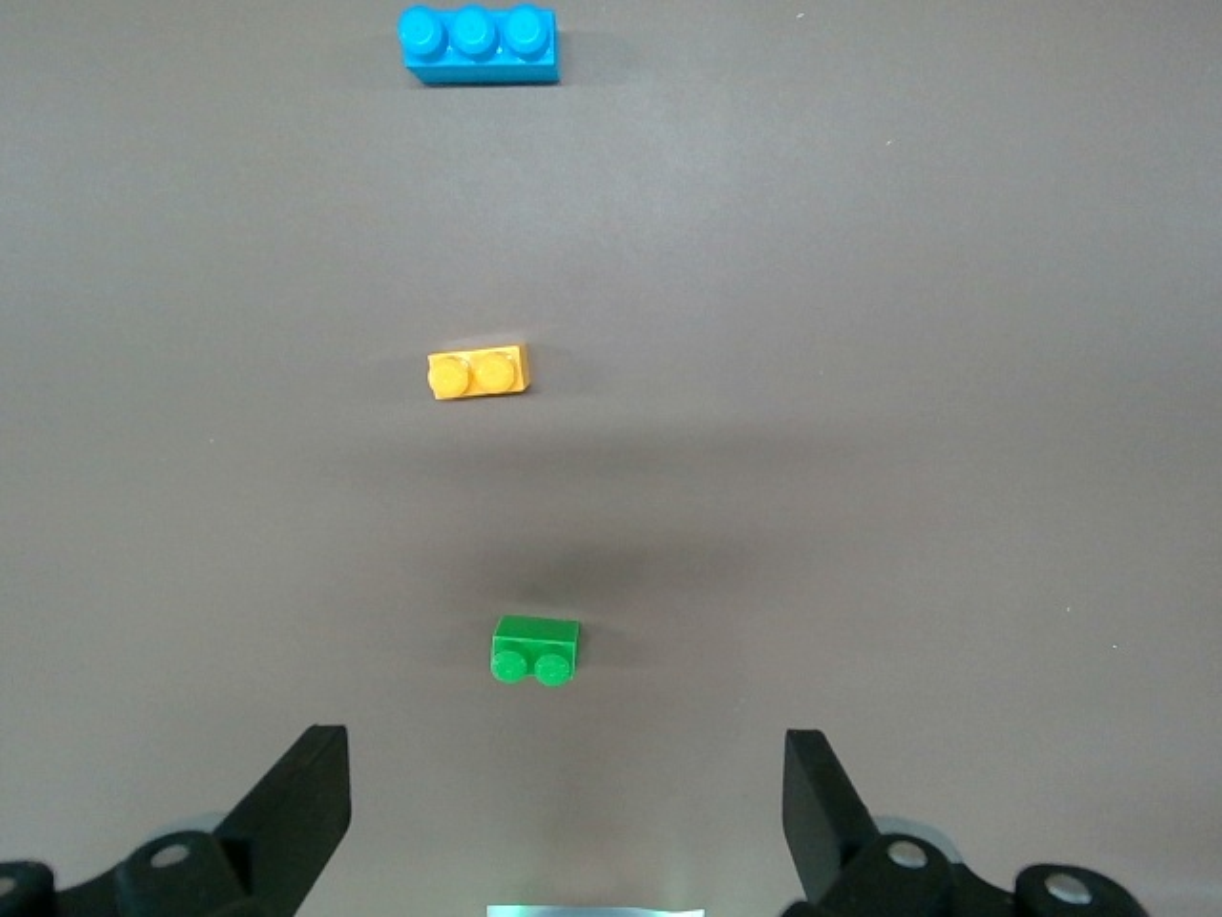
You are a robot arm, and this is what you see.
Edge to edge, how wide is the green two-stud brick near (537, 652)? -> I'd put it at 6.6 cm.
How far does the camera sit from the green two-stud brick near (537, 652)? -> Depth: 55.1 cm.
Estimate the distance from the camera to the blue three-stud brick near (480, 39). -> It's roughly 43.6 cm from the lens.
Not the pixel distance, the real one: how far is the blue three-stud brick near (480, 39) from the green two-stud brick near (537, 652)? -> About 40.9 cm apart.
